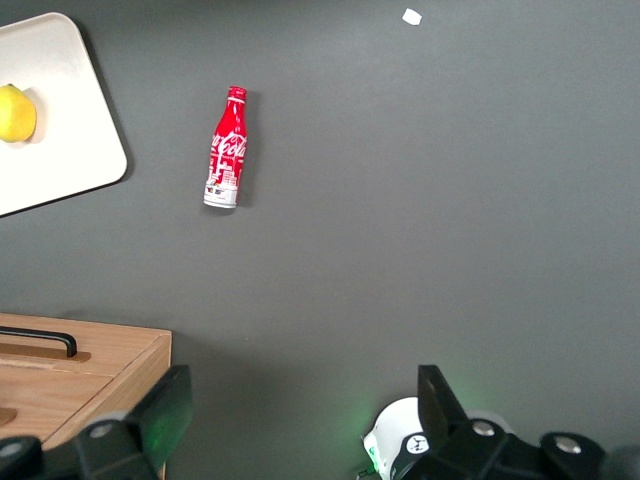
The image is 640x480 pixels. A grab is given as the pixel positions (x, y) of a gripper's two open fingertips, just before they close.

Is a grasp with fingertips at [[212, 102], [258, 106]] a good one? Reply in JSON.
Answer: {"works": false, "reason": "off_balance"}

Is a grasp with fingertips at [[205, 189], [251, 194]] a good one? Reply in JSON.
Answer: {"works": false, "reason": "off_balance"}

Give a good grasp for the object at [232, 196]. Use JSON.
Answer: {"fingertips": [[209, 144], [251, 153]]}

